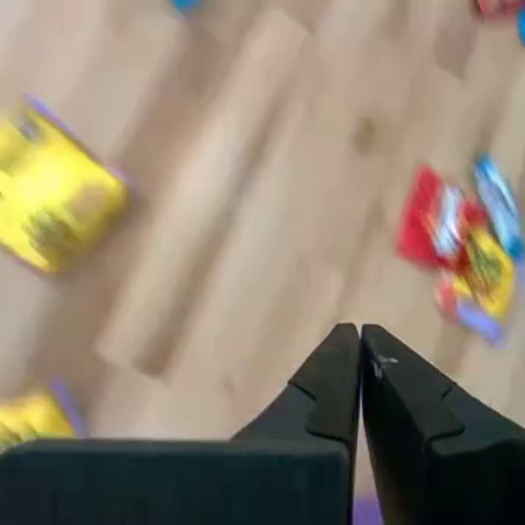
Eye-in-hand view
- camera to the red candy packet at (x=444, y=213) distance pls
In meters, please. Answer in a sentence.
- Looking through the camera, the red candy packet at (x=444, y=213) is about 0.387 meters away.
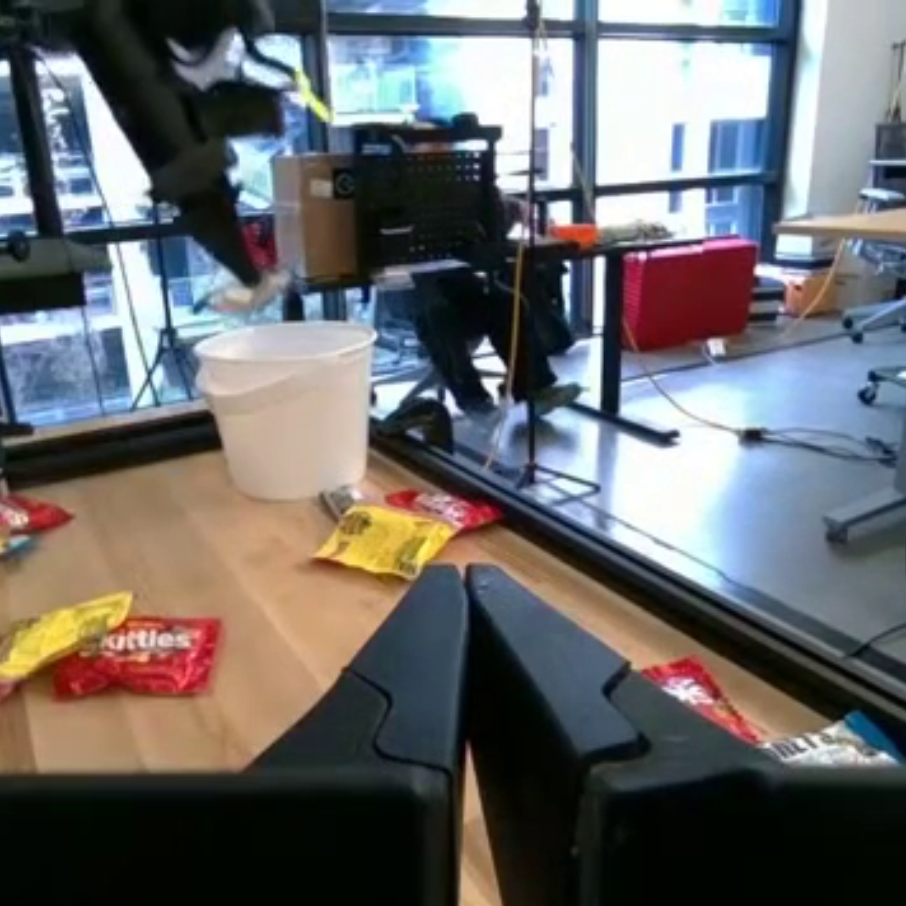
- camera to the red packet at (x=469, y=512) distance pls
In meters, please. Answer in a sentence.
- Looking through the camera, the red packet at (x=469, y=512) is about 0.576 meters away.
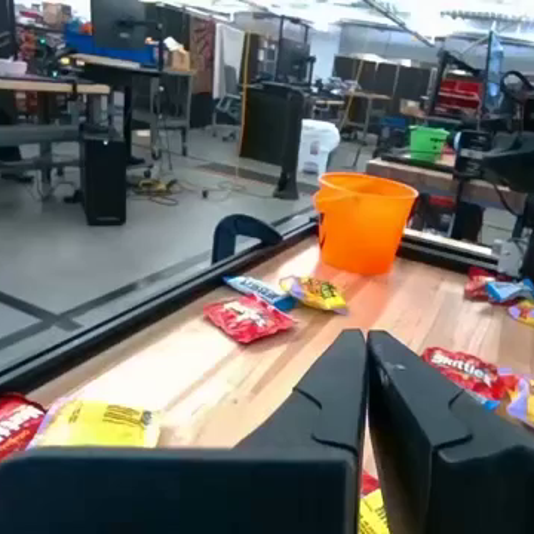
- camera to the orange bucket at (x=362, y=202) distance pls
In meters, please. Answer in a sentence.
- Looking through the camera, the orange bucket at (x=362, y=202) is about 0.644 meters away.
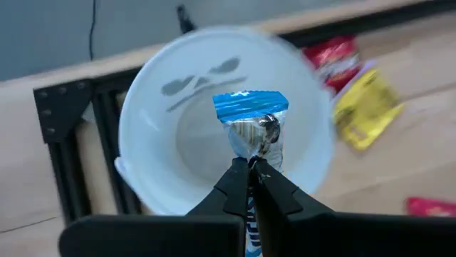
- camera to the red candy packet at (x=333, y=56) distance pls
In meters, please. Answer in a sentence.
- Looking through the camera, the red candy packet at (x=333, y=56) is about 0.271 meters away.
